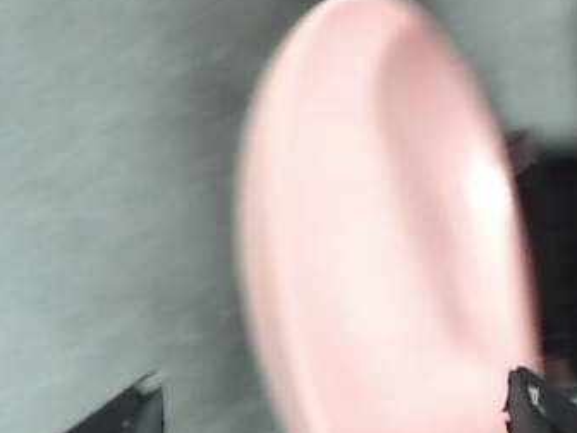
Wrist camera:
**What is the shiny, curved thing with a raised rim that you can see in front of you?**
A pink plate or dish

**How far off is the spot at (203,74) from whoever took this picture? Roughly is fine. Tell me briefly.**
39 centimeters or so.

**Let me know the depth of the pink plate at pixel (376,267). Roughly is fine. Tell me briefly.**
Approximately 30 centimeters.

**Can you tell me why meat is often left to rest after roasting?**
So it keeps its juices

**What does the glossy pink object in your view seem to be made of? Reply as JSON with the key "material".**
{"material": "plastic or ceramic"}

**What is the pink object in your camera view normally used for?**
It is normally used for holding or serving food.

**Camera distance of the spot at (479,413)? Roughly is fine. Tell me briefly.**
The spot at (479,413) sits about 31 centimeters away.

**The spot at (43,57) to the pink plate at pixel (376,267), how far? Roughly is fine. Tell me briefly.**
It comes to 20 centimeters.

